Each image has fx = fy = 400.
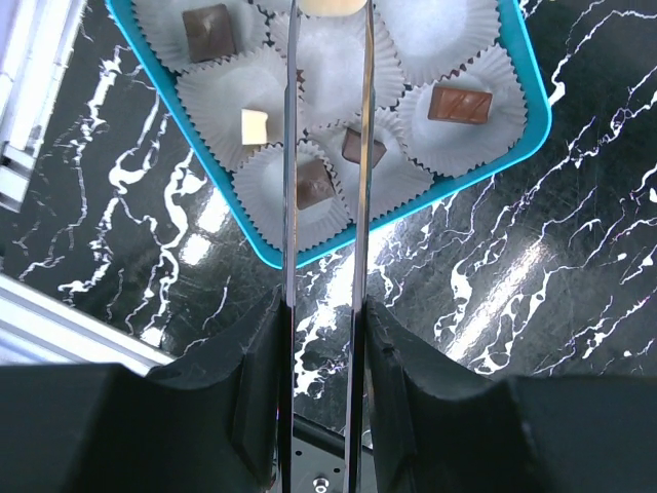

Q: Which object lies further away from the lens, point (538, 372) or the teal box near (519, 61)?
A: point (538, 372)
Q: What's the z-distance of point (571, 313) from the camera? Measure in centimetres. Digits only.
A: 31.7
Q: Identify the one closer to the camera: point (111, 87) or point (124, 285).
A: point (111, 87)
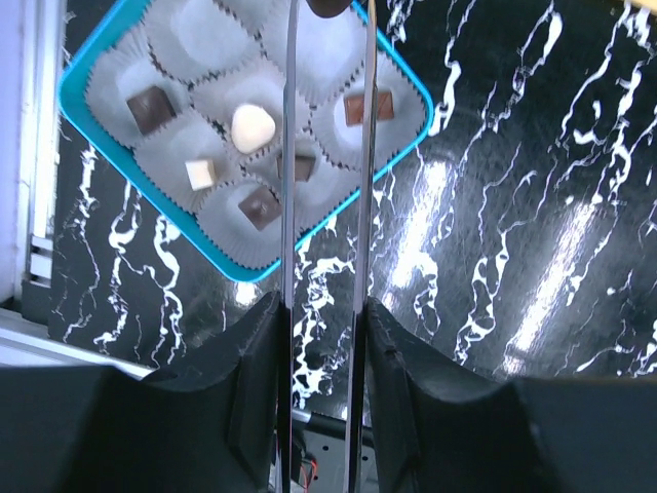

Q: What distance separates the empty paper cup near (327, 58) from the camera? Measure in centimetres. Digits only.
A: 26.6
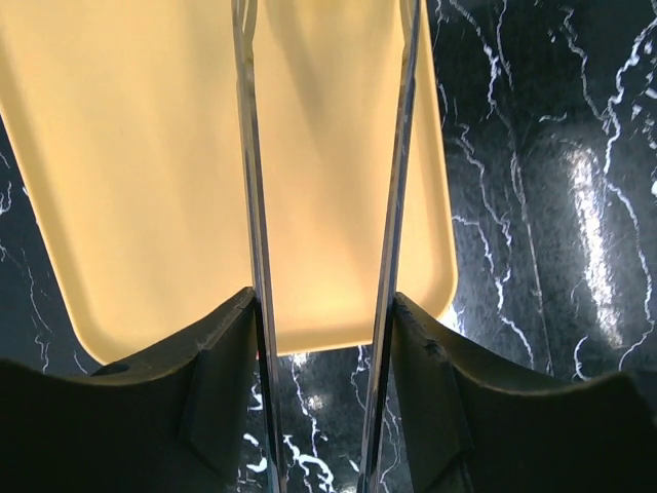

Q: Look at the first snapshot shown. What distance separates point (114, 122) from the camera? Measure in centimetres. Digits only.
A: 27.2
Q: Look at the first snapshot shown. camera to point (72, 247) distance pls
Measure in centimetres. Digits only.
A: 30.4
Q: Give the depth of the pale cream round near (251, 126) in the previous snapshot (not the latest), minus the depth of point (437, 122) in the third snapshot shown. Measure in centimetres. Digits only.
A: 8.8
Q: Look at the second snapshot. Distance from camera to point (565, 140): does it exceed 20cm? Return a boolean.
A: true
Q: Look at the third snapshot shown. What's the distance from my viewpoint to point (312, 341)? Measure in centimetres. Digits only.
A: 23.1
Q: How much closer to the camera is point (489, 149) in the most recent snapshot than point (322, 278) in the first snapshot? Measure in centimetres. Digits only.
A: 10.1
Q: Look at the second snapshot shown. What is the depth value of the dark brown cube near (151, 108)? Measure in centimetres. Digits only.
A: 28.4
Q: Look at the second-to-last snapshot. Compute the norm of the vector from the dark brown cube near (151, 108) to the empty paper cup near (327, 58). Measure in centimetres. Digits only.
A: 13.0
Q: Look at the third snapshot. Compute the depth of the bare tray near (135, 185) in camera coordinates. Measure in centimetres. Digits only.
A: 22.2
